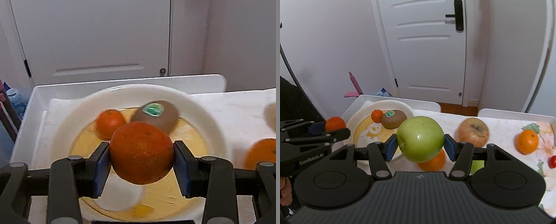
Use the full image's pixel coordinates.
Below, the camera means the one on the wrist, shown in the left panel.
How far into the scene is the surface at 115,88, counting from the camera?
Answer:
The image puts the surface at 115,88 at a depth of 13.7 inches.
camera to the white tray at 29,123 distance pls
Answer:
From the viewpoint of this photo, the white tray at 29,123 is 12.3 inches away.
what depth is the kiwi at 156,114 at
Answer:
From where the picture was taken, the kiwi at 156,114 is about 11.8 inches away.
